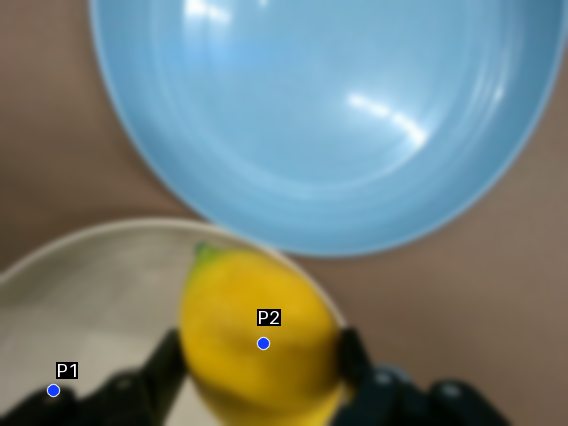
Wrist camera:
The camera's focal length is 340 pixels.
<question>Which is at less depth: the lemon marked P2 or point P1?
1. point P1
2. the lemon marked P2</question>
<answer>1. point P1</answer>
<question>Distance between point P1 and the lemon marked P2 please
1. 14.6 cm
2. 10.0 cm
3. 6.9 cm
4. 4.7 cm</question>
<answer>3. 6.9 cm</answer>
